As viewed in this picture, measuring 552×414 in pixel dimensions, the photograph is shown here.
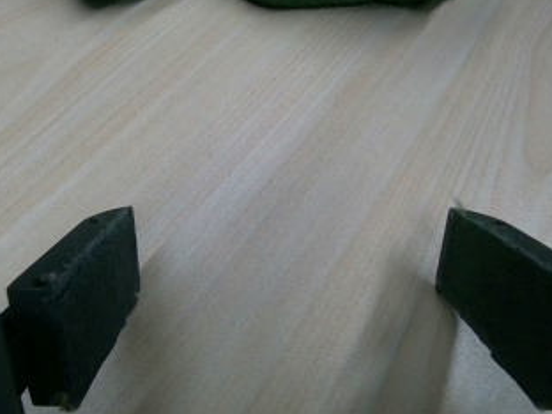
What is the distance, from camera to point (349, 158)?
125 millimetres

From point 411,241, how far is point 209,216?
59 millimetres

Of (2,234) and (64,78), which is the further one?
(64,78)

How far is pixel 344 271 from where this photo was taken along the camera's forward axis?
108 mm

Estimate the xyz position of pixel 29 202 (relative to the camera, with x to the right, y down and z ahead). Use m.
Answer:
(-0.075, -0.001, 0.112)

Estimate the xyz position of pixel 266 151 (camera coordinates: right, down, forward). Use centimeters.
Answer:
(-0.3, -1.8, 12.5)

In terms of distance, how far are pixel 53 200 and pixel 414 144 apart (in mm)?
116

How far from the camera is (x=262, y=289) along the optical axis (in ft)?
0.342

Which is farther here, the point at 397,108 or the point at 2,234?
the point at 397,108

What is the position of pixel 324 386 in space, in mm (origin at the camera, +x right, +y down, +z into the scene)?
(12, 44, 94)

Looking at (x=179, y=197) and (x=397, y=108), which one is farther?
(x=397, y=108)

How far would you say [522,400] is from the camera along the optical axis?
0.312 ft

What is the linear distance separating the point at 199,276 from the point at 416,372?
0.061 meters

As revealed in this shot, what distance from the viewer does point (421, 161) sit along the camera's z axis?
0.413 ft

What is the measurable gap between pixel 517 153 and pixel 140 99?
128 millimetres

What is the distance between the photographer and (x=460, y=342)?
101 mm

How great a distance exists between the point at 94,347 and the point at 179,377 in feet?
0.108

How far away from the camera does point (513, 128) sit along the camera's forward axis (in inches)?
5.28

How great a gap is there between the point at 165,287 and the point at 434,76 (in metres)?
0.120

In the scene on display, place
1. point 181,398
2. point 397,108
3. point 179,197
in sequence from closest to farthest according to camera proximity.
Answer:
point 181,398, point 179,197, point 397,108

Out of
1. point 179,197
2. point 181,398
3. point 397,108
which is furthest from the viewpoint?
point 397,108

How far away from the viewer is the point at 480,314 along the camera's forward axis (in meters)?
0.082

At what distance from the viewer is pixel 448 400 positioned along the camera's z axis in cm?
9.4
